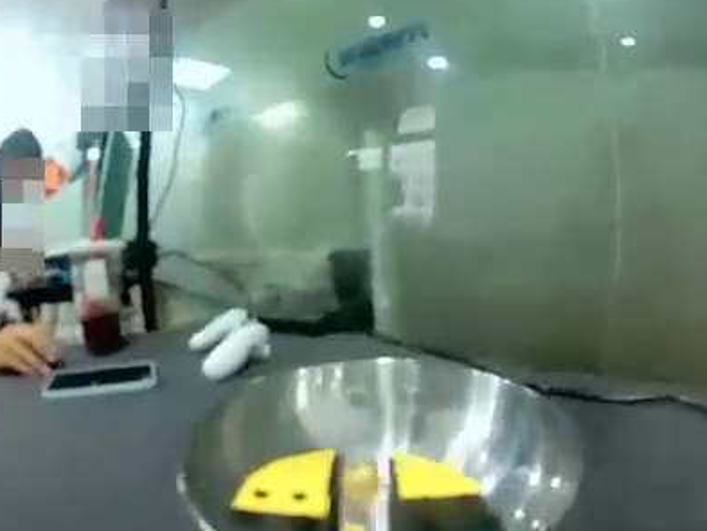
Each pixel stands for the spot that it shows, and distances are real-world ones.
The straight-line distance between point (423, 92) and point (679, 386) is 592 mm.
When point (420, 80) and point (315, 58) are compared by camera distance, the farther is point (315, 58).
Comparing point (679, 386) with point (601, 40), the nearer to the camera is point (679, 386).
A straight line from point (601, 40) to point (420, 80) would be 315 mm long.
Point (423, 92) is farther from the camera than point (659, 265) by 218 mm.
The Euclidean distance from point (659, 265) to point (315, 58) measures 758 mm.
